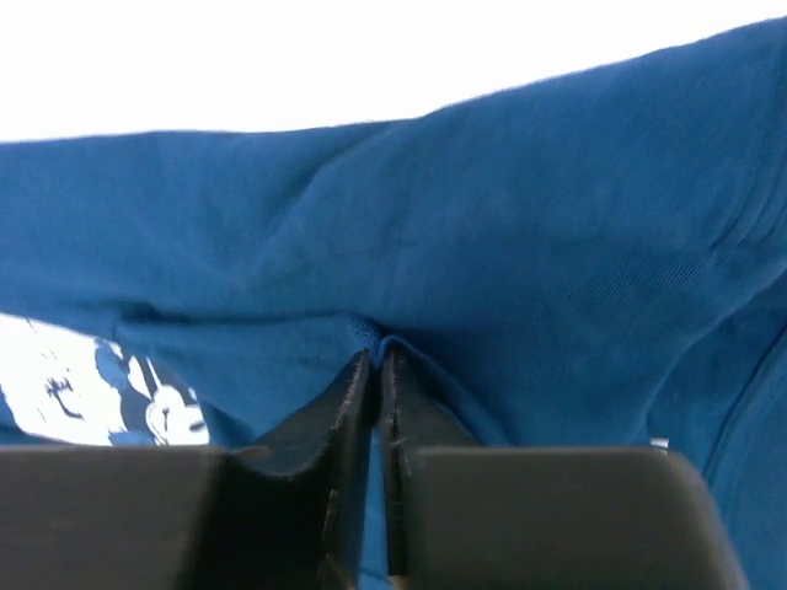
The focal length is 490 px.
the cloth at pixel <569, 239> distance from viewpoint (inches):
4
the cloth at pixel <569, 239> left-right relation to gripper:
right
